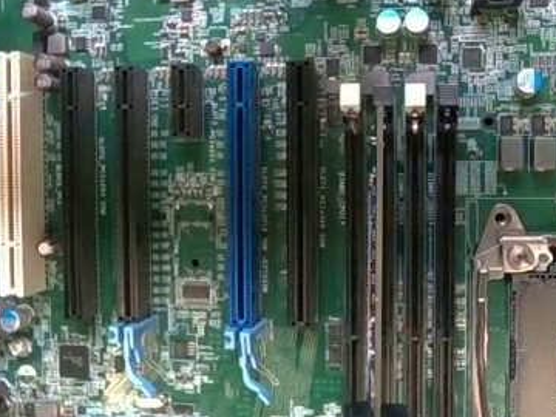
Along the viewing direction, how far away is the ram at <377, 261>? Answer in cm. Approximately 20.6 centimeters.
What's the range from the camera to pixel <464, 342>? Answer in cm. 20.4 centimeters, roughly.
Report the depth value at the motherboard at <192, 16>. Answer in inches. It's about 8.6 inches away.
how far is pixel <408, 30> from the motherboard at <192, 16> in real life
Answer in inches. It's about 3.1 inches.
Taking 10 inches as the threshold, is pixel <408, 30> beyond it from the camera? No.
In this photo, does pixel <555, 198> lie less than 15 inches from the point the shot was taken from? Yes.
